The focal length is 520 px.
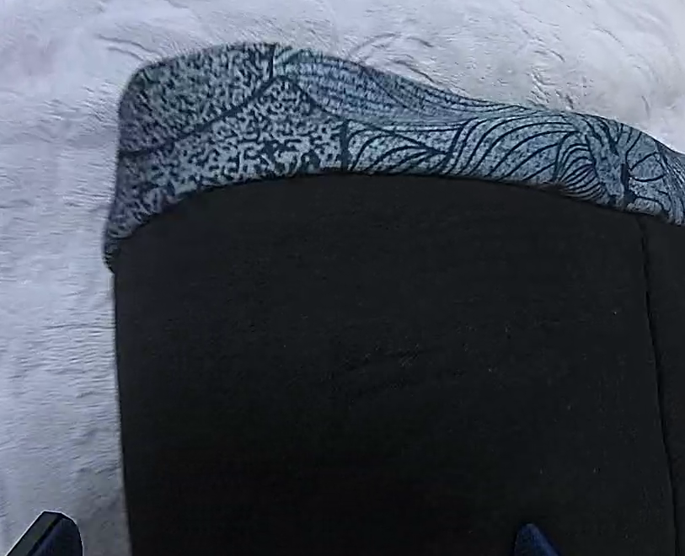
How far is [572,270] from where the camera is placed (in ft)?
0.458

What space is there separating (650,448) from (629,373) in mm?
24

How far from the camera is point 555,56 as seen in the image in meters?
0.198

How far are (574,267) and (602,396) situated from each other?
3.7 centimetres

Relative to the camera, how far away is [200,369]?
0.103 metres

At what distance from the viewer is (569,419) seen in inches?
4.85

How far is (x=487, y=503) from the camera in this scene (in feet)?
0.359

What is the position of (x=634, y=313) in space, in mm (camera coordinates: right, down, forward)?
(92, 8, 144)

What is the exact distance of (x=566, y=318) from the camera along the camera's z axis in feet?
0.437

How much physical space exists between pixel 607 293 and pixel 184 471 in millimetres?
127

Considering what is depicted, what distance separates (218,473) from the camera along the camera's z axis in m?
0.097

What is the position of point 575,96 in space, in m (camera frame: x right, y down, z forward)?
(0.101, -0.082, 0.199)

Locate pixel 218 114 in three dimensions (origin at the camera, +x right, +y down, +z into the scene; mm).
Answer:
(-29, -40, 118)

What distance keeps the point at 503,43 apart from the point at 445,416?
15.0 cm

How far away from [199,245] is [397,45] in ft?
0.329

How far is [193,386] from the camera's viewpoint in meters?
0.101

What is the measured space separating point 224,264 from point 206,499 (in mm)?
50

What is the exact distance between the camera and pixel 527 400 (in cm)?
12.1
